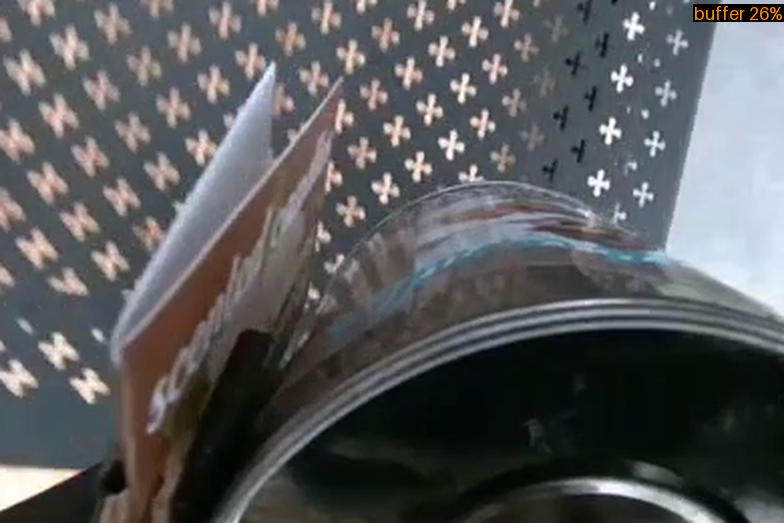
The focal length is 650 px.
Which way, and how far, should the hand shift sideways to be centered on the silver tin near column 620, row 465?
About 0.8 cm right, I think.
